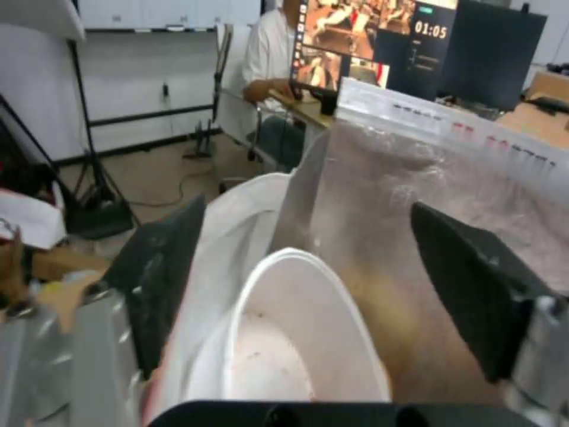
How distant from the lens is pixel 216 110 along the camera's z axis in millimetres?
2088

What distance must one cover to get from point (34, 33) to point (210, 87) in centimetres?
140.5

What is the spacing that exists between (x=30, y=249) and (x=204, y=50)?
202.0cm

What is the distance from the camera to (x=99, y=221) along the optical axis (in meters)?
1.795

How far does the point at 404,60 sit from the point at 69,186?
2.443m

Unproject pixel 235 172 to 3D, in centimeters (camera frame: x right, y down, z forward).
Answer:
(-46.9, -31.7, 280.4)

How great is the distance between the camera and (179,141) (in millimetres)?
2986

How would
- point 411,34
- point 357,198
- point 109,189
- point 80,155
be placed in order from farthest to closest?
point 80,155, point 109,189, point 411,34, point 357,198

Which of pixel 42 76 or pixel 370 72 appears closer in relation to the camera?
pixel 370 72

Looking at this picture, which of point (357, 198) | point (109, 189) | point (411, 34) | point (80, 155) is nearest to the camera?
point (357, 198)

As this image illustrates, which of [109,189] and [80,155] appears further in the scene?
[80,155]

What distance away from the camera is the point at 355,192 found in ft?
1.033

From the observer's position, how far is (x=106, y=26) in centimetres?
210.9

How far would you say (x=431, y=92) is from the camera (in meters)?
1.185

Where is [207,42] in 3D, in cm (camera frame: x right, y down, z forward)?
(-74.1, -127.1, 281.4)

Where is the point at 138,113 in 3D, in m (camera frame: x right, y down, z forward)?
(-1.329, -0.707, 2.641)

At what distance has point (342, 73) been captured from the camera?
121.9 centimetres

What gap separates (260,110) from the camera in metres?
1.849

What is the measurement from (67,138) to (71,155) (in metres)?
0.114

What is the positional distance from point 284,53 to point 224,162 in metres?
1.295

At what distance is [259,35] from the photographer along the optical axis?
1.771 meters

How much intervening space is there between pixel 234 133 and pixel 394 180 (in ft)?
6.088

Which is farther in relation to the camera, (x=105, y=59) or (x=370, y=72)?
(x=105, y=59)
